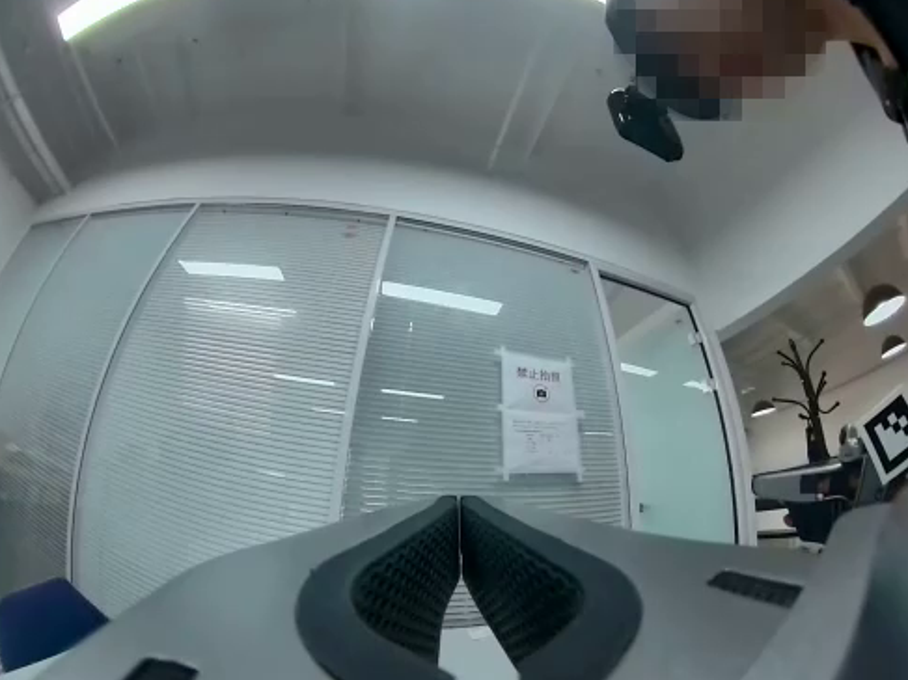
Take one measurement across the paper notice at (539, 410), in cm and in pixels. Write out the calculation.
Actual size ~ 45.1 cm
Endpoints: (538, 357), (541, 474)
Apparent size = sqrt((541 - 538)**2 + (474 - 357)**2) = 117 px
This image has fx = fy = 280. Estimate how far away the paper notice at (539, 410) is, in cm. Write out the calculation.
Distance = focal length * actual size / apparent size = 280 * 45.1 / 117 = 107.9 cm
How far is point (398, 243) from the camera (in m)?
1.190
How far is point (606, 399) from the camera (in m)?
1.134
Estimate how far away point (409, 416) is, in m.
0.913
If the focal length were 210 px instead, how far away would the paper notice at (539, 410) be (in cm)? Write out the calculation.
Distance = focal length * actual size / apparent size = 210 * 45.1 / 117 = 80.9 cm
